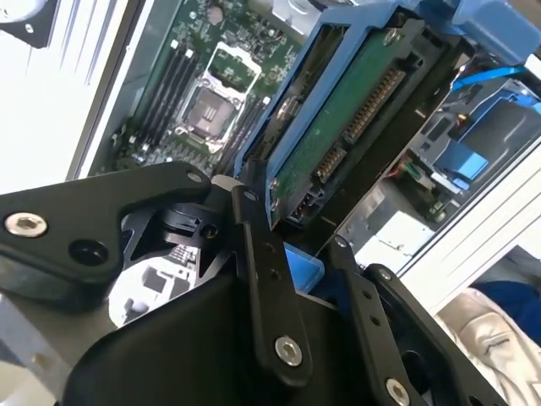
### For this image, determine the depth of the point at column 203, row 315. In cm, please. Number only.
7.3

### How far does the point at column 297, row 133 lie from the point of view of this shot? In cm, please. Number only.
14.2

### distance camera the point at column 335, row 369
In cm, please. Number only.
7.6

